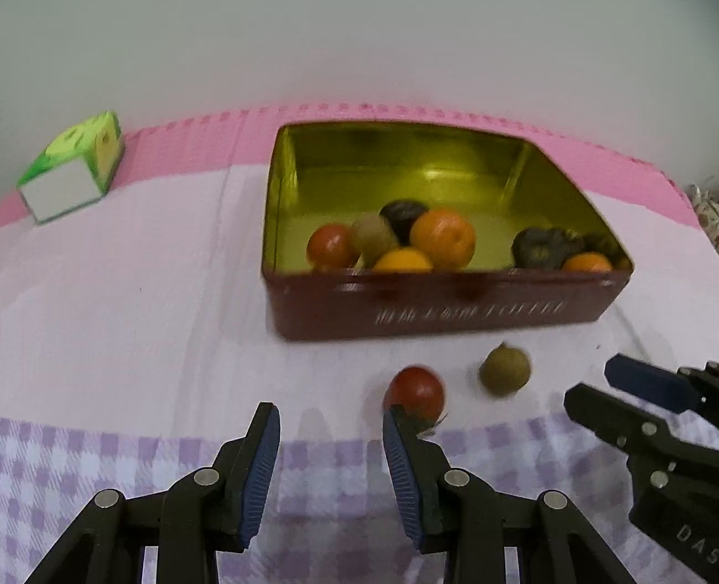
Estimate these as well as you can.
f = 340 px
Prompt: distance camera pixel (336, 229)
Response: about 196 mm

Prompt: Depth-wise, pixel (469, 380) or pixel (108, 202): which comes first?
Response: pixel (469, 380)

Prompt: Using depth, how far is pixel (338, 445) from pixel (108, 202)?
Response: about 312 mm

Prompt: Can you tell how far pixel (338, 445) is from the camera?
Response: about 144 mm

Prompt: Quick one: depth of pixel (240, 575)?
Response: about 99 mm

